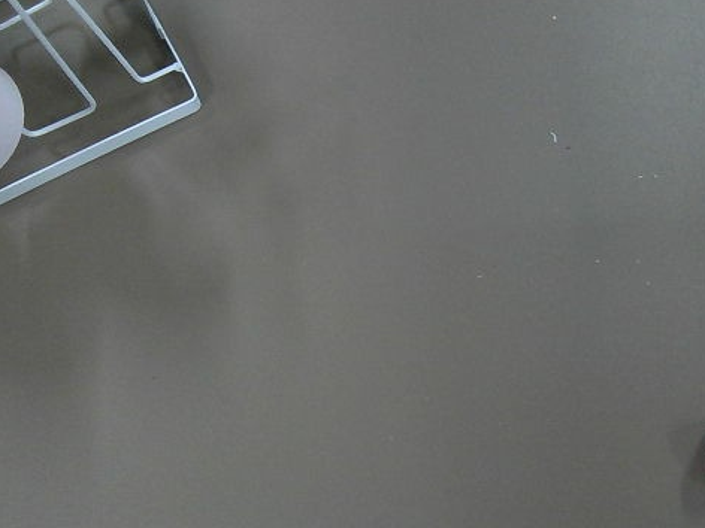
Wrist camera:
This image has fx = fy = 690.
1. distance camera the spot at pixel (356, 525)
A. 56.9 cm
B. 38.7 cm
B.
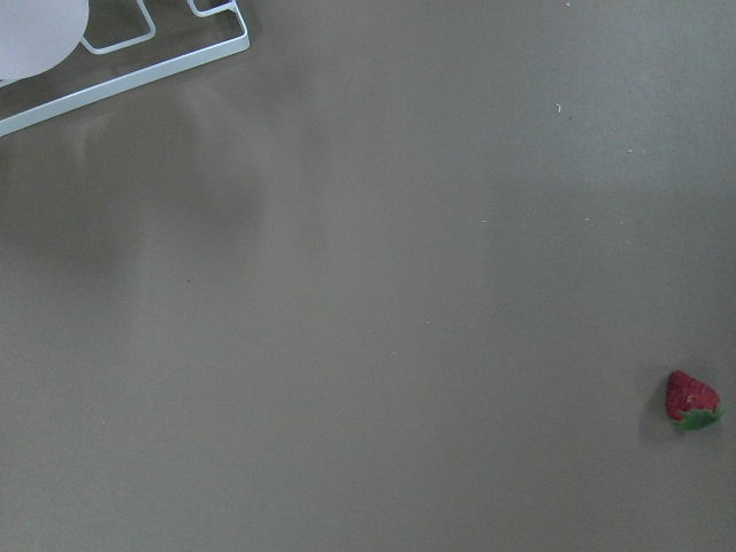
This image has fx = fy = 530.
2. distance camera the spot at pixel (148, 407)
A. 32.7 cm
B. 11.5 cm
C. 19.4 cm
A.
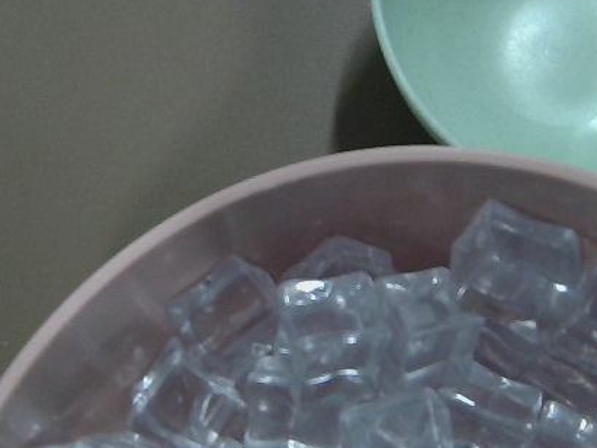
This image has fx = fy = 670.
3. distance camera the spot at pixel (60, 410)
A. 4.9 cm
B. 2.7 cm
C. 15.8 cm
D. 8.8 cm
C.
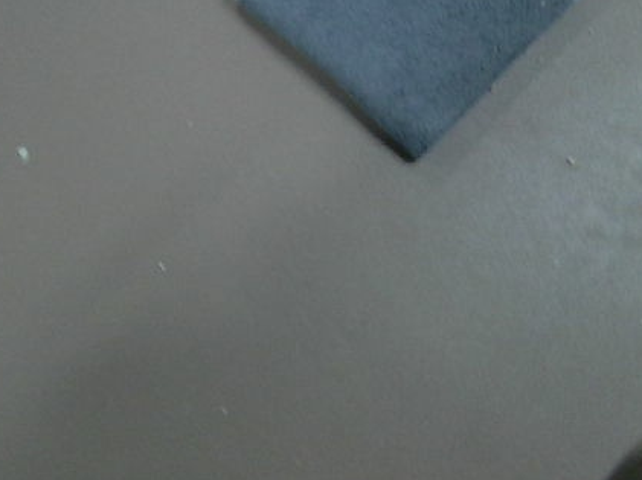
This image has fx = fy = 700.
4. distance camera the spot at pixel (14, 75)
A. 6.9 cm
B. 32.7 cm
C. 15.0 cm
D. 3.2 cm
B.
